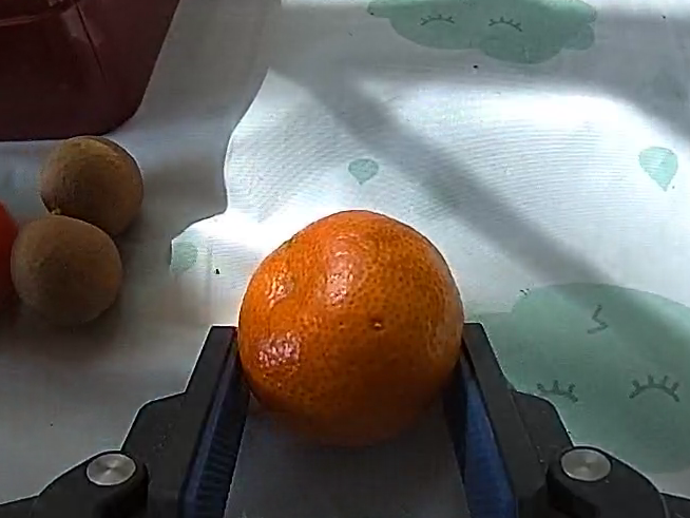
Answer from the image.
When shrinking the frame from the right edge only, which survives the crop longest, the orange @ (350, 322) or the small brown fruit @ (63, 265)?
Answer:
the small brown fruit
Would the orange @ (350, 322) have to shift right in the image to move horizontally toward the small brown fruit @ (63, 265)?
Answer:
no
